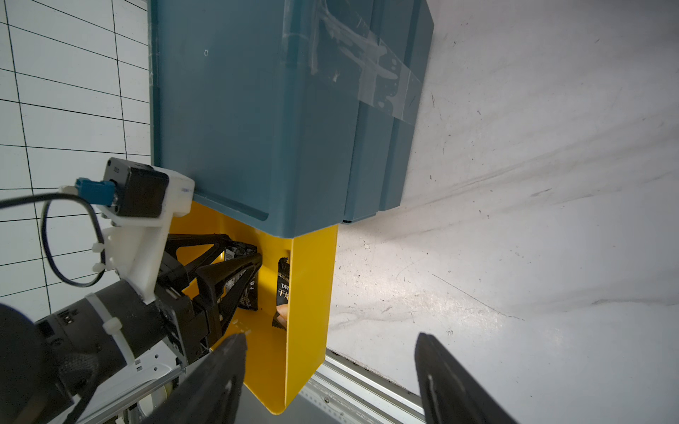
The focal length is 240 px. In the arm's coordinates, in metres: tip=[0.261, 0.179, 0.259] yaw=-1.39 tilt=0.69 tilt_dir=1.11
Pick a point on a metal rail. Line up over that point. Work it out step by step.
Metal rail: at (367, 377)
Spot straight below the gripper: (440, 244)
Gap right in the picture: about -0.101 m
Gap up in the picture: about -0.213 m
Picture right, in the arm's axes = (cos(yaw), sin(yaw)) = (cos(-1.39), sin(-1.39)) = (0.180, -0.984)
Picture up, in the arm's axes = (-sin(yaw), cos(yaw)) = (0.984, 0.180)
Move = gap right * picture right + gap up * picture up = -0.101 * (0.180, -0.984) + (-0.213) * (0.984, 0.180) = (-0.228, 0.061) m
New position = tip + move = (0.261, 0.179) + (-0.228, 0.061) = (0.033, 0.240) m
Distance to move = sqrt((-0.228)^2 + 0.061^2) = 0.236 m
Lined up to begin with (within 0.02 m)? 0.236 >= 0.02, so no
